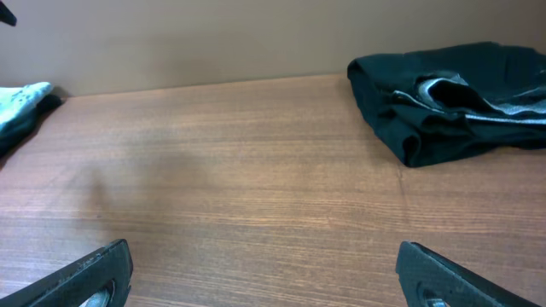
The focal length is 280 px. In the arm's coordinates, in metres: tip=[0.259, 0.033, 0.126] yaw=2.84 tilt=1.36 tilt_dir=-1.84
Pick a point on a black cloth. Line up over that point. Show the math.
Black cloth: pixel (452, 101)
Spot straight below the gripper: below the picture
Offset right in the picture ≈ 0.201 m
Offset up in the picture ≈ 0.239 m
Picture right, in the arm's axes = (cos(yaw), sin(yaw)) = (cos(2.84), sin(2.84)) = (-0.955, 0.297)
Picture up, in the arm's axes = (-sin(yaw), cos(yaw)) = (-0.297, -0.955)
Move = offset right · picture right + offset up · picture up = 0.201 · (-0.955, 0.297) + 0.239 · (-0.297, -0.955) = (-0.263, -0.169) m
New position = tip + move = (0.259, 0.033) + (-0.263, -0.169) = (-0.004, -0.136) m
Length of the move = √((-0.263)² + (-0.169)²) = 0.313 m
Lined up before the move (within 0.02 m)? 0.313 ≥ 0.02, so no
